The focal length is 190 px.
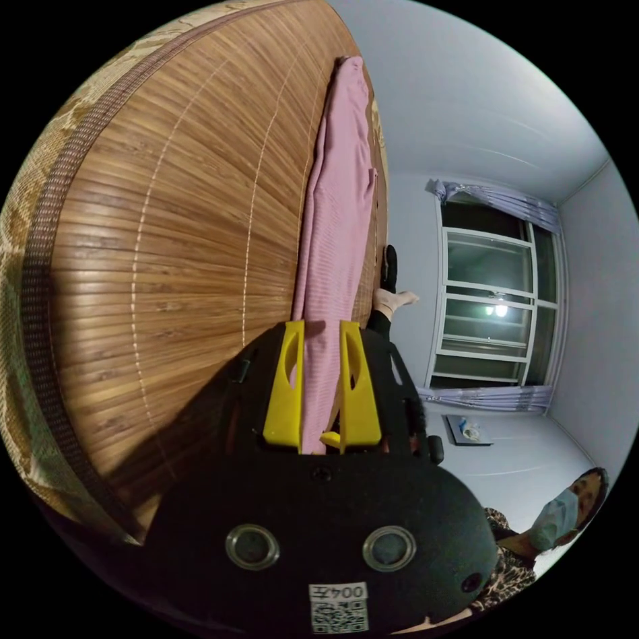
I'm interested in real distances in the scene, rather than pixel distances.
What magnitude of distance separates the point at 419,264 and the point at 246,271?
3.013 metres

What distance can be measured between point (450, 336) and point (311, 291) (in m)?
3.157

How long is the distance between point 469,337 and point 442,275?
1.083m

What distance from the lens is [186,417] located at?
10.4 centimetres

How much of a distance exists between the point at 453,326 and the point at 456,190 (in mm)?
2217

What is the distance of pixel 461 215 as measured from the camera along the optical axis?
2389 millimetres

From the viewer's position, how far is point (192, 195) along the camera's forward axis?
92 mm

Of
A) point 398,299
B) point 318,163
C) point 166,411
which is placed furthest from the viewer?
point 398,299

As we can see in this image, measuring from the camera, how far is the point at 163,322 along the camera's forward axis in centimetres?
9.0

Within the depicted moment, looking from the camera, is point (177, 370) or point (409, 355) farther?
point (409, 355)

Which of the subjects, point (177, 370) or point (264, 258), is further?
point (264, 258)

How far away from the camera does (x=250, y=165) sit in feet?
0.432

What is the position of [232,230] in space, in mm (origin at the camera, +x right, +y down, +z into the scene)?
(-68, -70, 132)

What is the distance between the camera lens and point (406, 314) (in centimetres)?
271.1

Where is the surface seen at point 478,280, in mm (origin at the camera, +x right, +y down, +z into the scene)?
(2523, -648, 2376)

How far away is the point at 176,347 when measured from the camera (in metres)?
0.099

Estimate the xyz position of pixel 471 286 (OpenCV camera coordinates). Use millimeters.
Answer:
(2363, -539, 2403)

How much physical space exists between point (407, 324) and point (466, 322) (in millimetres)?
1026

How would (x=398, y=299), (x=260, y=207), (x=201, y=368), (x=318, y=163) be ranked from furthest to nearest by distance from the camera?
(x=398, y=299)
(x=318, y=163)
(x=260, y=207)
(x=201, y=368)

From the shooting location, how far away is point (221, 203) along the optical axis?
0.116 m

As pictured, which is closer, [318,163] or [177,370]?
[177,370]

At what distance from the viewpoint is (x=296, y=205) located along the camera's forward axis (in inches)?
8.60

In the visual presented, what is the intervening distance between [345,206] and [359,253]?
0.449 feet
